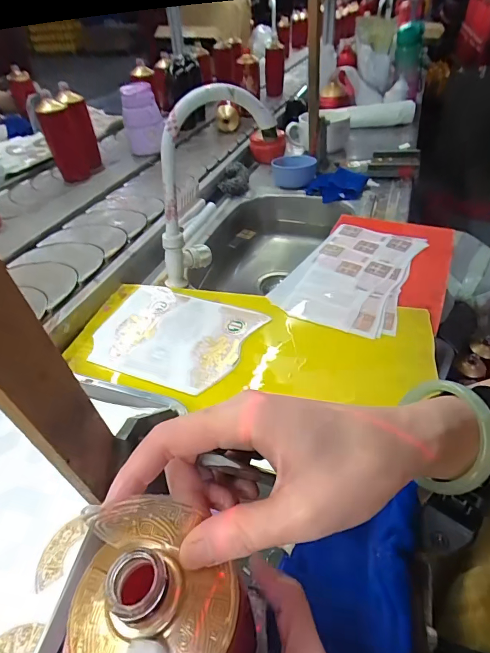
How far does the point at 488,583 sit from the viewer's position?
12.46 inches

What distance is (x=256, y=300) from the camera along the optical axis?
0.591 m

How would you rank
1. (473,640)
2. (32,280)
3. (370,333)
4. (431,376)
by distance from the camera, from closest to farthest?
(473,640)
(431,376)
(370,333)
(32,280)

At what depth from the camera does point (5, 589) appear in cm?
32.8

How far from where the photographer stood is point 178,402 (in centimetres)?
44.6

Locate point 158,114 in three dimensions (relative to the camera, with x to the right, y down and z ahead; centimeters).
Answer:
(-23.7, -57.8, 100.7)

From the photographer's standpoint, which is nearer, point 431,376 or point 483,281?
point 431,376

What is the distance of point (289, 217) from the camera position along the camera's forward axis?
94.8cm

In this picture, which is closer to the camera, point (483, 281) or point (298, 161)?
point (298, 161)

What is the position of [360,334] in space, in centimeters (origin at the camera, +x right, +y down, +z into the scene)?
(16.0, 1.1, 50.9)

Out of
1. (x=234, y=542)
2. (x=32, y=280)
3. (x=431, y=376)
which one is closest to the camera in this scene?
(x=234, y=542)

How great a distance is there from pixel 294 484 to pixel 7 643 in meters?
0.314

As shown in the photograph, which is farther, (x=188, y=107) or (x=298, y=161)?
(x=298, y=161)

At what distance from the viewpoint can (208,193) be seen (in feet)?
2.942

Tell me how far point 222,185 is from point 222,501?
0.842 meters

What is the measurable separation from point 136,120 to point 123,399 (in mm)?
881

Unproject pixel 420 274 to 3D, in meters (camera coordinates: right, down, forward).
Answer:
(0.291, -0.087, 0.613)

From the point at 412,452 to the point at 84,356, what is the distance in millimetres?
478

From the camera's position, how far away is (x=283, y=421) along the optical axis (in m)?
0.173

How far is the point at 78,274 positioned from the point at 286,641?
618 millimetres

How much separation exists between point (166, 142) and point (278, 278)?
1.310 feet

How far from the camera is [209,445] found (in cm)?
17.6

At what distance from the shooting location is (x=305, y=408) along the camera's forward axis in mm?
181
